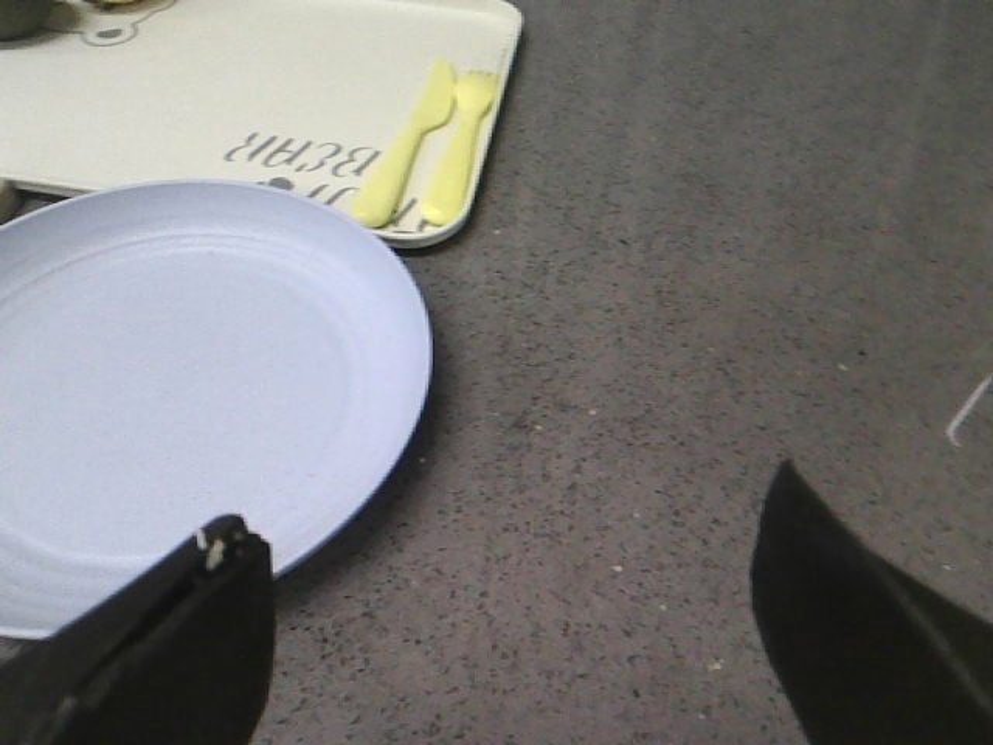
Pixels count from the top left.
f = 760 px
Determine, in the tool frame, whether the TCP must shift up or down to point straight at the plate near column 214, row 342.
down
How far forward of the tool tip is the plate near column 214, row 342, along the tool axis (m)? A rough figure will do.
about 0.23 m
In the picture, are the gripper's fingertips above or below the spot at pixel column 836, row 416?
below
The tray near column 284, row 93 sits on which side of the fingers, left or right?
left
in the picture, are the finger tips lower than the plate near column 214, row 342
yes
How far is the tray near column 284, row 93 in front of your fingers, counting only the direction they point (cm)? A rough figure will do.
about 41 cm
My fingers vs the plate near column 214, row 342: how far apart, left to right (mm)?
130 mm left
